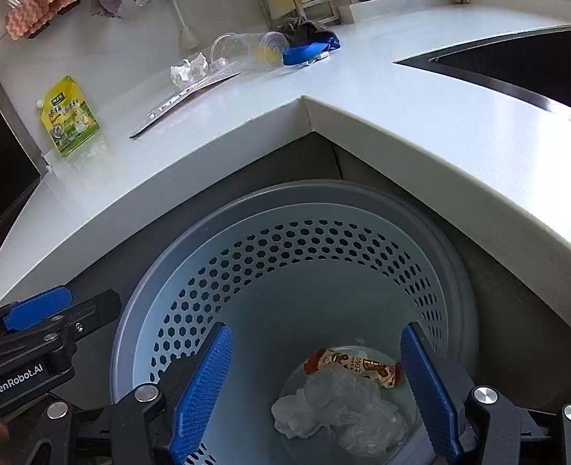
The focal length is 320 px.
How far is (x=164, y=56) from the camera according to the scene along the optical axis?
26.59 inches

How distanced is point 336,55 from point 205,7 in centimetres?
51.9

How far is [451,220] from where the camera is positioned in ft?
0.51

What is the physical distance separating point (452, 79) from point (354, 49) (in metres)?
0.18

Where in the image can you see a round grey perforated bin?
[304, 190]

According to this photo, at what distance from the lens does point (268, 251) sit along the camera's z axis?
0.33 meters

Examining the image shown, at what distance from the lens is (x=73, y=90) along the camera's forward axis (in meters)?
0.61

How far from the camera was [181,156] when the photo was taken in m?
0.26

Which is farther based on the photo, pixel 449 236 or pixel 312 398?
pixel 312 398

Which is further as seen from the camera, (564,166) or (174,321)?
(174,321)

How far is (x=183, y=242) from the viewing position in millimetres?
288

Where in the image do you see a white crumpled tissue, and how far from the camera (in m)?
(288, 414), 0.355 m

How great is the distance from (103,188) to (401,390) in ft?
1.34

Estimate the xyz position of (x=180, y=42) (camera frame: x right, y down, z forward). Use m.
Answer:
(-0.266, -0.467, 0.668)

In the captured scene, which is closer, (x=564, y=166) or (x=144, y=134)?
(x=564, y=166)

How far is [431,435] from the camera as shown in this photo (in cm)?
6.9

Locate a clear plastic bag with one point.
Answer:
(361, 416)

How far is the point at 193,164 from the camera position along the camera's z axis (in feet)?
0.86

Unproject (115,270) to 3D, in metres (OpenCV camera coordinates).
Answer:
(-0.167, 0.034, 0.285)

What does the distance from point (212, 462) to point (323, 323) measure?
0.22 metres

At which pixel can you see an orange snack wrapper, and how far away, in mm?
(357, 364), 368 mm
